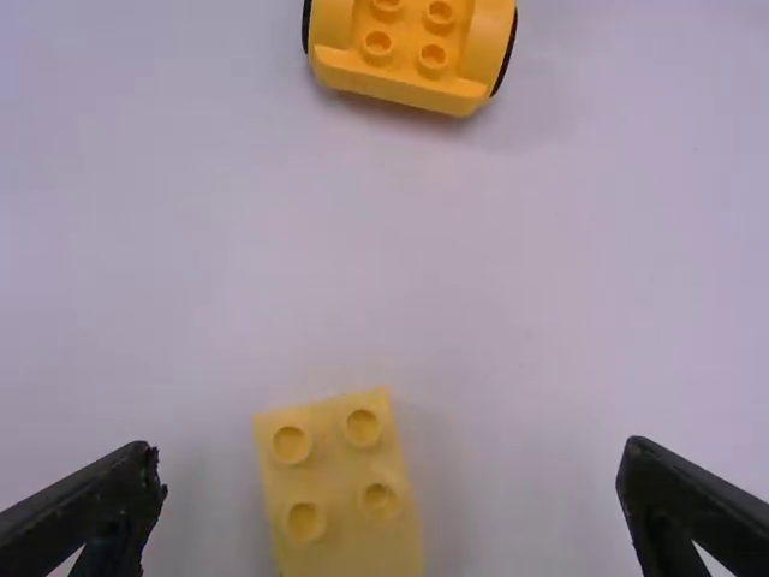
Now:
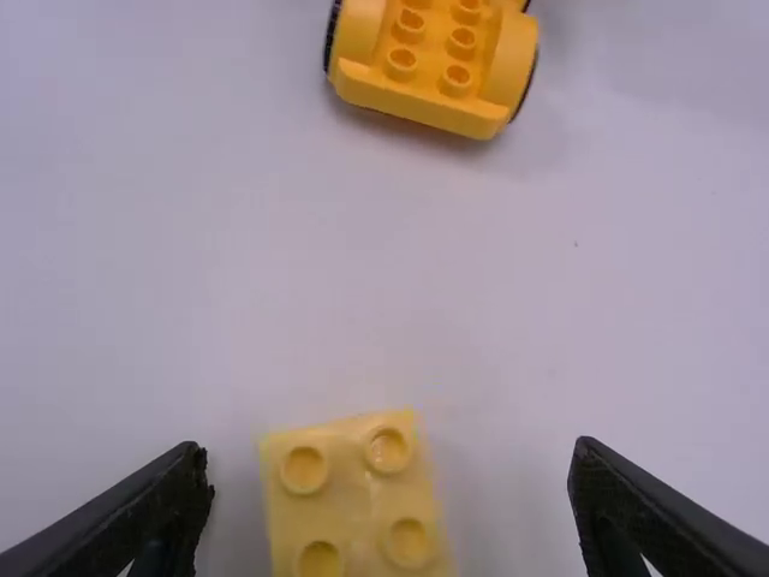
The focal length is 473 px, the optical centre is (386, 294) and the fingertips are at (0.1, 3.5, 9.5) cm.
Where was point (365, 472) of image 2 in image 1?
[343, 447]
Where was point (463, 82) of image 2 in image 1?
[439, 62]
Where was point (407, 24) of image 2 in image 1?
[383, 2]
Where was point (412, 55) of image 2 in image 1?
[388, 37]
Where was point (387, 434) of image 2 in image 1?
[362, 414]
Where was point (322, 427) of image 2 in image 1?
[306, 409]
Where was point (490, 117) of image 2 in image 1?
[469, 95]
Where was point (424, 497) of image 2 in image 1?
[393, 466]
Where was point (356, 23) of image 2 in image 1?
[329, 5]
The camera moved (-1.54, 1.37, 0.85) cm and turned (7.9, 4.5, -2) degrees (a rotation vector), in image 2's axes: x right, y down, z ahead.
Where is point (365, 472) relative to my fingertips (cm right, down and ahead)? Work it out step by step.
In image 1: (343, 447)
Lens distortion: small
Corrected for the turn = (343, 447) rotated by (-7.9, -4.5, 2) degrees = (295, 523)
Disparity in x = 295 − 365 = -70 px
Pixels from centre = 295 − 386 = -91 px
Depth = (focal length × move right − pixels from centre × move ahead) ÷ disparity = (473 × (-1.54) − (-91) × 0.85) ÷ (-70) = (-728.42 − (-77.35)) ÷ (-70) = -651.07 ÷ (-70) = 9.3 cm
Right of the camera = (x − centre x) × depth ÷ focal length = (365 − 386) × 9.3 ÷ 473 = -0.4 cm
Down from the camera = (y − centre y) × depth ÷ focal length = (472 − 294) × 9.3 ÷ 473 = 3.5 cm
Offset = (right, down, depth) − fingertips = (-0.4, 3.5, 9.3) − (0.1, 3.5, 9.5) = (-0.5, 0.0, -0.2) cm
Would closing now pinch that exact spot? yes
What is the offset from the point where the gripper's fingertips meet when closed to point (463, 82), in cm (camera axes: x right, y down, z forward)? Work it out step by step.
In image 1: (439, 62)
Lens distortion: small
Corrected for the turn = (439, 62) rotated by (-7.9, -4.5, 2) degrees = (406, 141)
Disparity in y = 141 − 82 = 59 px
Pixels from centre = 141 − 294 = -153 px
Depth = (focal length × move down − pixels from centre × move ahead) ÷ disparity = (473 × 1.37 − (-153) × 0.85) ÷ 59 = (648.01 − (-130.05)) ÷ 59 = 778.06 ÷ 59 = 13.2 cm
Right of the camera = (x − centre x) × depth ÷ focal length = (463 − 386) × 13.2 ÷ 473 = 2.1 cm
Down from the camera = (y − centre y) × depth ÷ focal length = (82 − 294) × 13.2 ÷ 473 = -5.9 cm
Offset = (right, down, depth) − fingertips = (2.1, -5.9, 13.2) − (0.1, 3.5, 9.5) = (2.0, -9.4, 3.7) cm
Would closing now pinch that exact spot? no
